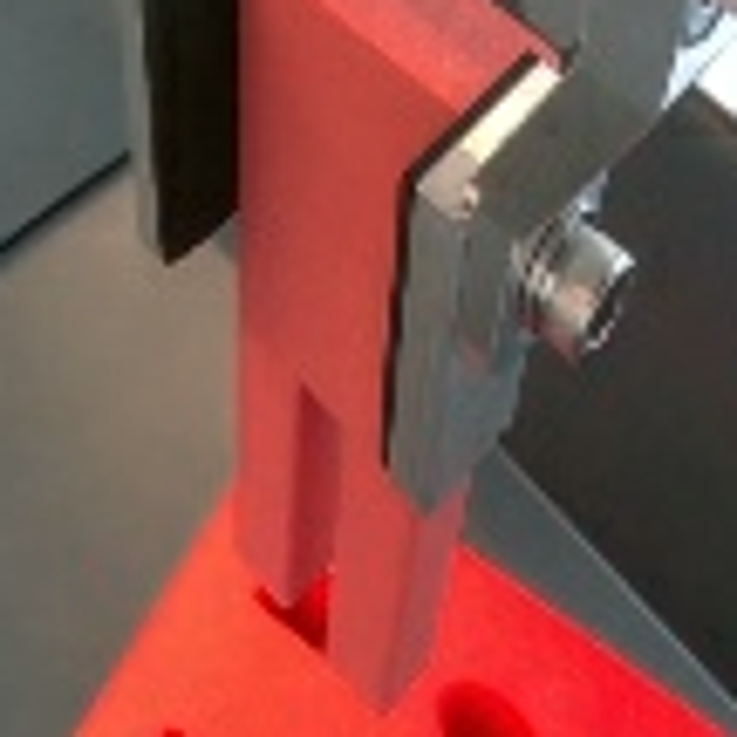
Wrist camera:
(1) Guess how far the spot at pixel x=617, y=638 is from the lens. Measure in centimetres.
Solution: Looks like 46.1 centimetres.
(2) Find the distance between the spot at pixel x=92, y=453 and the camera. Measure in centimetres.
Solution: 47.8 centimetres or so.
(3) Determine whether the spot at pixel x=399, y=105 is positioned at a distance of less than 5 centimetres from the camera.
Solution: No
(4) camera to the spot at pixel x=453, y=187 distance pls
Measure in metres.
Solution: I'd say 0.111 metres.
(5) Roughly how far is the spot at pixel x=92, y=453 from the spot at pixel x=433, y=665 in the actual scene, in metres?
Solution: That's roughly 0.182 metres.
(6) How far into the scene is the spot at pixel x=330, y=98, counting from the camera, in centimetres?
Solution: I'd estimate 13.5 centimetres.
